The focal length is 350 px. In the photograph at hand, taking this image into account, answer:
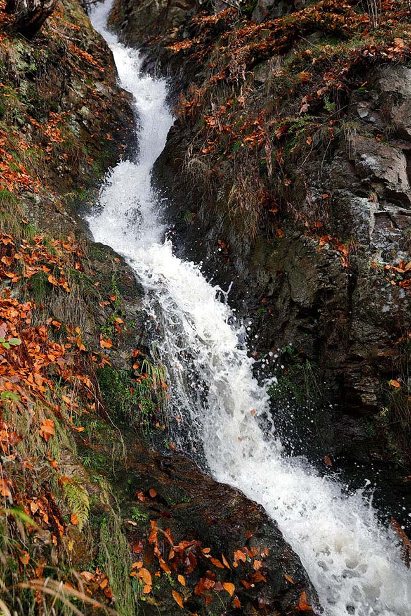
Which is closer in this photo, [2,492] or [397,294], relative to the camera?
[2,492]

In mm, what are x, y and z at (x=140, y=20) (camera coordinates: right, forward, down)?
(-2653, 14207, -11741)

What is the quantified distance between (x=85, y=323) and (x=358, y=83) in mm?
5532

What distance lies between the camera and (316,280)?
15.6 feet

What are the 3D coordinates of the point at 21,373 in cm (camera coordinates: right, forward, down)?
(-157, 300, 56)

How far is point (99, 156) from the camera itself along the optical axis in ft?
27.2

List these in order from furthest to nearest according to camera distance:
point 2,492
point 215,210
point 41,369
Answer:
point 215,210 → point 41,369 → point 2,492

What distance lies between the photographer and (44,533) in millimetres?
2173

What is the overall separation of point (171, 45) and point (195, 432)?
42.1ft

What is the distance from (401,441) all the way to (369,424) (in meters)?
0.36

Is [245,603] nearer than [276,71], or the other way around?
[245,603]

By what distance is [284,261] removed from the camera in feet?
17.0

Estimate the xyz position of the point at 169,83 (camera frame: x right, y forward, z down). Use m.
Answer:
(-1.17, 11.15, -7.19)

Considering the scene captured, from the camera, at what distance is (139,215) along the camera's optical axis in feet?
24.7

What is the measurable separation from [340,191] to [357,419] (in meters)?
3.08

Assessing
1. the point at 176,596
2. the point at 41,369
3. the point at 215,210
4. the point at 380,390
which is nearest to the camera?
the point at 176,596

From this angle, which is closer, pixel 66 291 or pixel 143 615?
pixel 143 615

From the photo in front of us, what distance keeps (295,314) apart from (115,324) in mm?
2459

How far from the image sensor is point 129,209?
7.62m

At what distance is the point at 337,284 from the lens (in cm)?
463

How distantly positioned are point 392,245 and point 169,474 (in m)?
3.76

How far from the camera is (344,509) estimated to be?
3820 mm

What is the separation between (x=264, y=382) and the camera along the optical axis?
4889 millimetres
